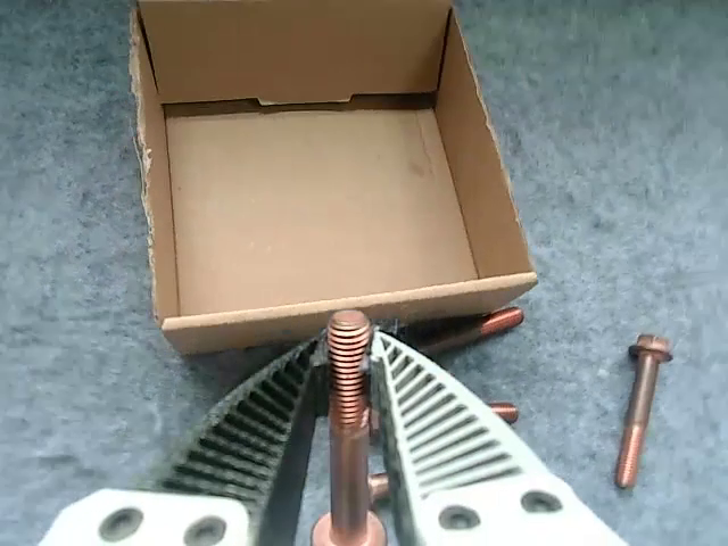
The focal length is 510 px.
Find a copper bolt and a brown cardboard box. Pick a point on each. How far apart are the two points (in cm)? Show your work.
Copper bolt: at (651, 352), depth ≈ 26.2 cm
Brown cardboard box: at (324, 175), depth ≈ 27.3 cm
Gap in the image plane ≈ 19.0 cm
Depth gap = 27.3 - 26.2 = 1.1 cm
Distance = √(gap in the image plane² + depth gap²) = √(19.0² + 1.1²) = 19.0 cm
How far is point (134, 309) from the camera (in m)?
0.232
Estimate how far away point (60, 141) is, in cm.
25.3
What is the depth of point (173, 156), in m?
0.259
